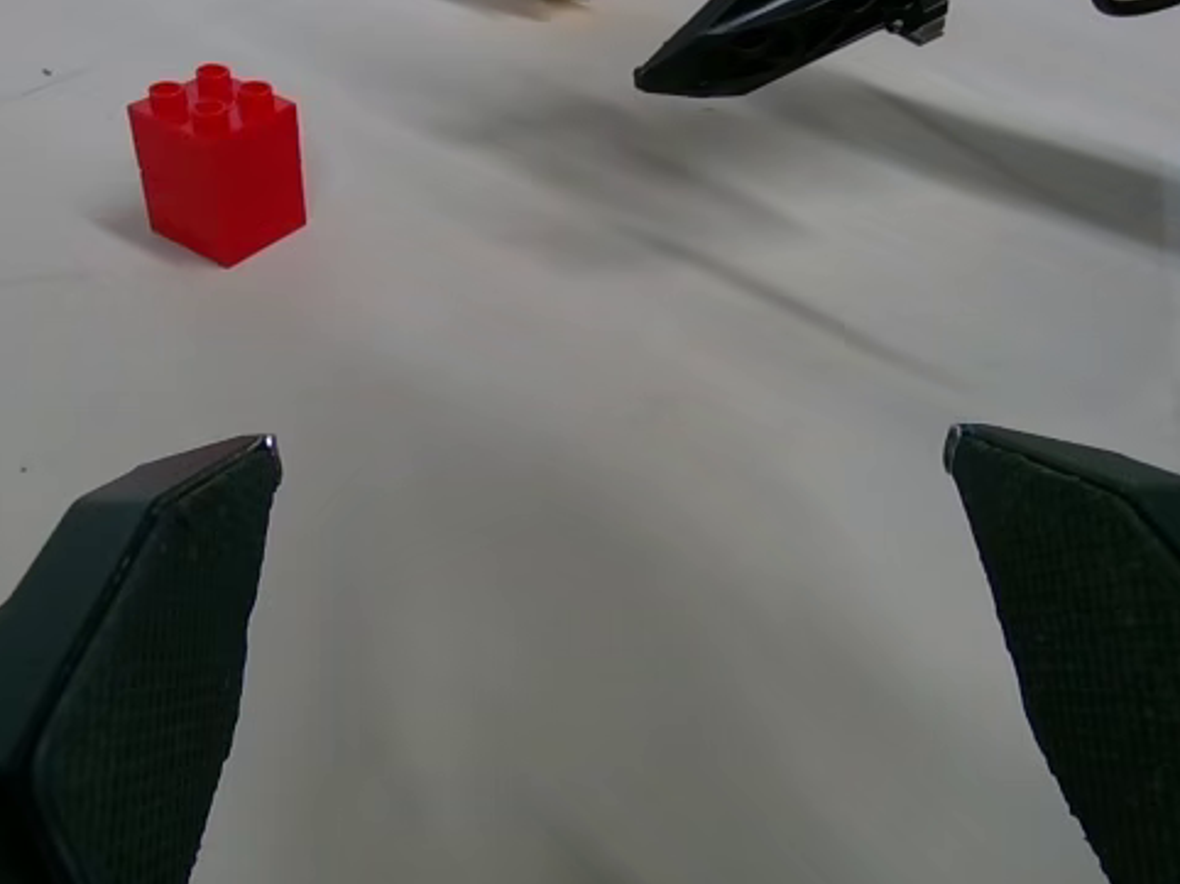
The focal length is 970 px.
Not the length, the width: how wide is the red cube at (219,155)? 4.1 cm
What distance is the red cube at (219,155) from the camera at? 23.8 cm
